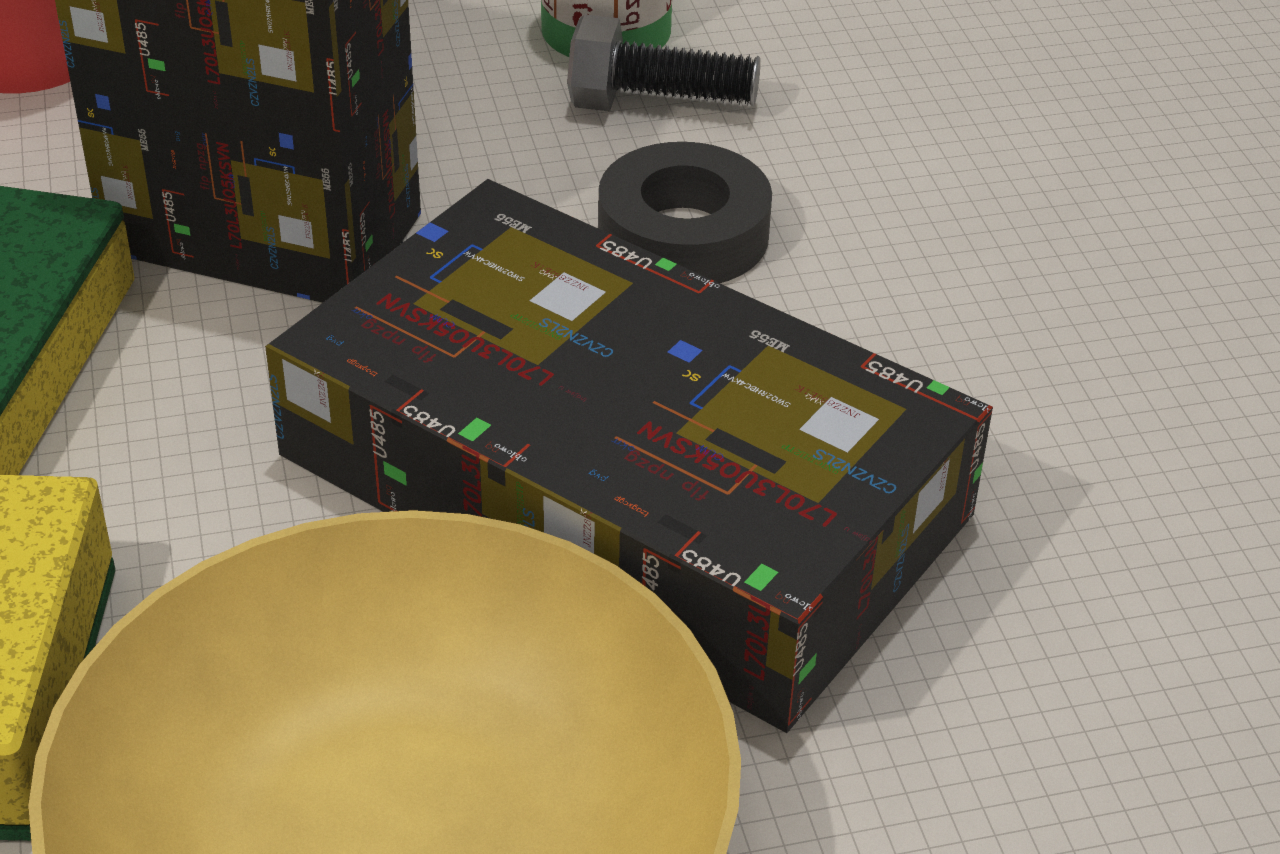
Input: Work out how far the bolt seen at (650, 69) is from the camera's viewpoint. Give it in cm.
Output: 81.8 centimetres
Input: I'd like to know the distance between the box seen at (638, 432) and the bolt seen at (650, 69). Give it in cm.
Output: 24.0 centimetres
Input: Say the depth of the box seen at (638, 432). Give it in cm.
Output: 62.3 centimetres
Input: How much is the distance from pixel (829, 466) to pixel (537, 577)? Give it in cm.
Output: 9.0 centimetres
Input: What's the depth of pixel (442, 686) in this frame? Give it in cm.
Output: 60.4 centimetres
